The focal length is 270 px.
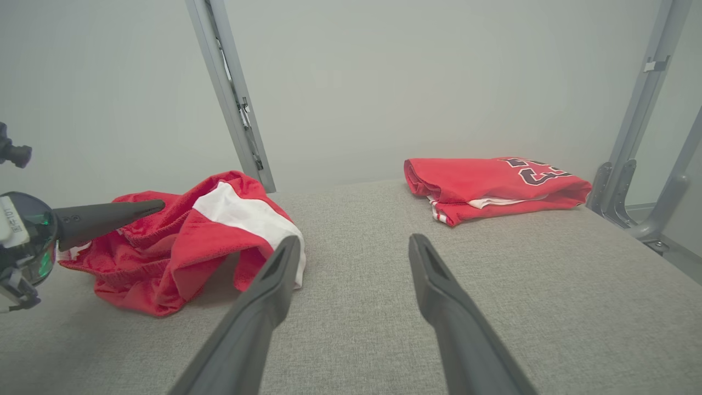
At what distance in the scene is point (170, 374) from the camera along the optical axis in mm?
193

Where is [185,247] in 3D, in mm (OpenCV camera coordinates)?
(-128, 22, 207)

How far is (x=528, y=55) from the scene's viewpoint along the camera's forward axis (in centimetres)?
60.7

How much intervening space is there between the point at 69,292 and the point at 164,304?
0.150 m

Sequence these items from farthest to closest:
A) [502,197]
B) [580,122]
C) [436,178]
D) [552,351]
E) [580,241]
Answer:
[580,122], [436,178], [502,197], [580,241], [552,351]

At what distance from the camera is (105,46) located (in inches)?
22.67

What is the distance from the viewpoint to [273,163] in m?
0.738

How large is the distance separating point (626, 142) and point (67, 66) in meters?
1.416

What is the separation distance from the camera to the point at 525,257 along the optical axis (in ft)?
0.854

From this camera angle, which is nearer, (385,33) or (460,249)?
(460,249)

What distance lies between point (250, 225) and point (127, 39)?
0.680 metres

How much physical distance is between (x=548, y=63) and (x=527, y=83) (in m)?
0.059

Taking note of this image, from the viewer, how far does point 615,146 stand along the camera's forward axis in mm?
711

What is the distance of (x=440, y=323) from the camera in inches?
2.93

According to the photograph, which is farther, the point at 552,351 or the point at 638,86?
the point at 638,86

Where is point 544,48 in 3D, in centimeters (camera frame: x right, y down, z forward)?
(44.2, -39.0, 59.8)

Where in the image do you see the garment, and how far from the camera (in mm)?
(180, 246), 208 mm

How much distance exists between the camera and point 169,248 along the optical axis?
0.260 m
